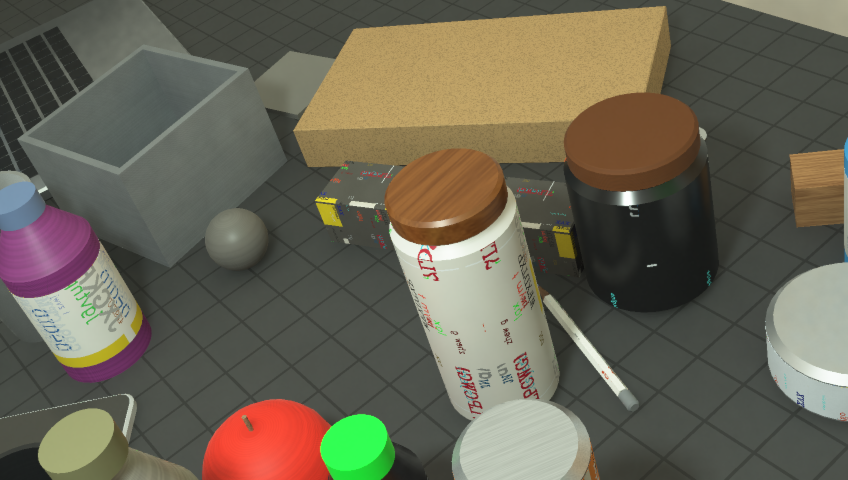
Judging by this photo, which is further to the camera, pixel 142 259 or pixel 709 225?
pixel 142 259

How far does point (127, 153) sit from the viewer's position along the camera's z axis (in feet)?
2.803

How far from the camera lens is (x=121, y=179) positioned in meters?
0.713

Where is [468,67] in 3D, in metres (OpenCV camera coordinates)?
(0.033, -0.128, 0.794)

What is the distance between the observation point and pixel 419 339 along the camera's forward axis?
25.47 inches

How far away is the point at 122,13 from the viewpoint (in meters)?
1.083

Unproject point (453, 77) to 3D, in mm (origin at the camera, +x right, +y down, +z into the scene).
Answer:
(22, -120, 789)

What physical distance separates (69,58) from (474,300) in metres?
0.667

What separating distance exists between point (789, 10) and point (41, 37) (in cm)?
73.9

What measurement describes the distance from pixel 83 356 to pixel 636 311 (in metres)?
0.344

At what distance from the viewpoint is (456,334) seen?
532 mm

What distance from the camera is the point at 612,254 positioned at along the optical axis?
587 millimetres

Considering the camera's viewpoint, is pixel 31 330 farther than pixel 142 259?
No

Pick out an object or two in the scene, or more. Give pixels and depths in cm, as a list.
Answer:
- bottle (69, 287): 64.5 cm

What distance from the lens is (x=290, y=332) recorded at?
0.681 metres

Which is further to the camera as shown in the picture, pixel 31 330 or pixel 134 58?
pixel 134 58

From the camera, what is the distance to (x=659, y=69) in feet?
2.511

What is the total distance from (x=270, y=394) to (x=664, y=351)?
0.233m
